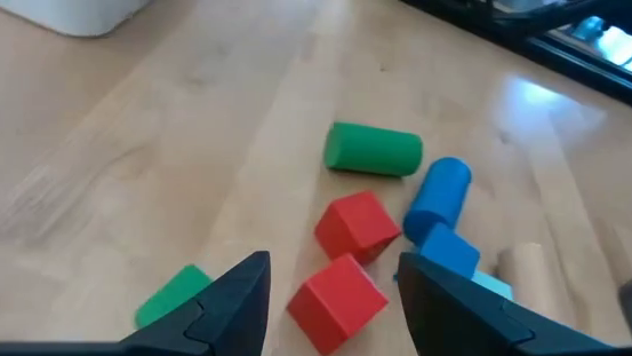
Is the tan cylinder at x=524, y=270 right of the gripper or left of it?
Right.
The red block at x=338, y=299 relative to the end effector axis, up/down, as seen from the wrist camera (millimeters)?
35 millimeters down.
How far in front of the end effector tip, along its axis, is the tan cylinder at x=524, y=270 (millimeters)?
95 millimeters.
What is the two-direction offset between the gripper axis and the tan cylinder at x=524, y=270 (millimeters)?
121 millimeters right, then 52 millimeters down.
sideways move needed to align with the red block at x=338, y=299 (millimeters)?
6 millimeters right.
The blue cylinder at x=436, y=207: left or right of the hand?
Right.
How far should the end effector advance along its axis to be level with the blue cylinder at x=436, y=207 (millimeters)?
107 millimeters.
